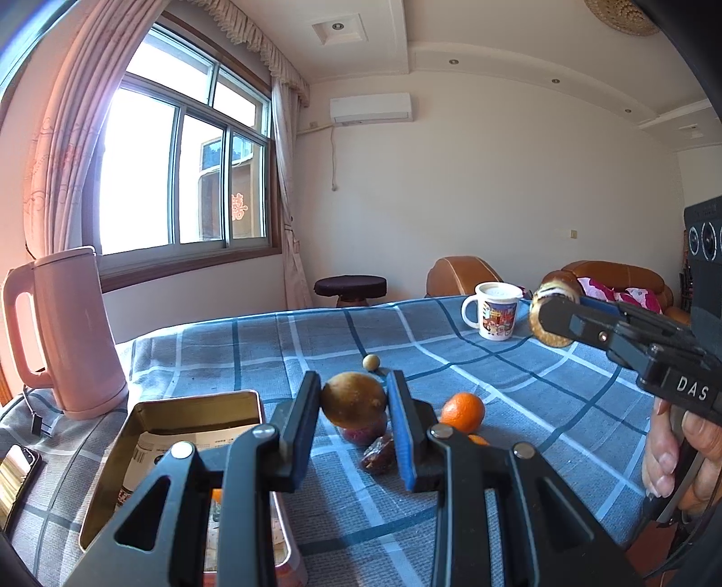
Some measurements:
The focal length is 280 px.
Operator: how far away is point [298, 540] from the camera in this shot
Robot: 14.3 cm or so.
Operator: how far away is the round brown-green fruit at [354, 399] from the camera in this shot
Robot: 10.7 cm or so.
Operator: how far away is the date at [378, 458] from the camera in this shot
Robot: 20.0 cm or so.
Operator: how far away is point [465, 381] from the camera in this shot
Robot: 35.6 cm or so.
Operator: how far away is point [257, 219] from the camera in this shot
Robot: 224.1 cm or so.
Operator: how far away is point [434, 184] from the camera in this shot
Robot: 232.0 cm or so.
